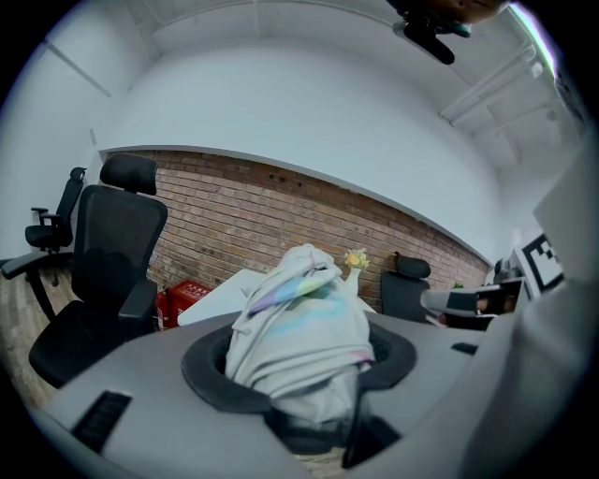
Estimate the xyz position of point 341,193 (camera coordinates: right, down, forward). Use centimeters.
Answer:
(28.1, -31.8, 92.3)

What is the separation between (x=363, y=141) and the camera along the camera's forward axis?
2.582 feet

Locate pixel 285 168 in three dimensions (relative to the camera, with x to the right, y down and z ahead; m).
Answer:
(-0.096, -0.476, 0.890)

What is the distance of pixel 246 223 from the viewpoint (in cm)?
87.8

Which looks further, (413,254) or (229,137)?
(413,254)

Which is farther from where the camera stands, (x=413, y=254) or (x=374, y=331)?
(x=413, y=254)

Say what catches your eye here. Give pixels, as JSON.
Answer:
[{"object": "umbrella", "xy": [299, 328]}]

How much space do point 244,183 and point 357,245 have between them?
87.7 cm

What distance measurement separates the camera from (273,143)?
744 millimetres

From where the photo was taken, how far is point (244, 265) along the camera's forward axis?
0.879 meters

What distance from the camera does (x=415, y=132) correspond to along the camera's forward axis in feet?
2.687

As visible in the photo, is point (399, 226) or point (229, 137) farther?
point (399, 226)

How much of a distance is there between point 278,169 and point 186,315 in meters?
0.913

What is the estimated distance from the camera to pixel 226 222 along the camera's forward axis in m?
0.867

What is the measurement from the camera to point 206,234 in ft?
2.810

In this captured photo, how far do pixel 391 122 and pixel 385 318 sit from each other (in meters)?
1.379

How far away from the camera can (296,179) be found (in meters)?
0.898

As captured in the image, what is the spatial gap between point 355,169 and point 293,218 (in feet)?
1.623
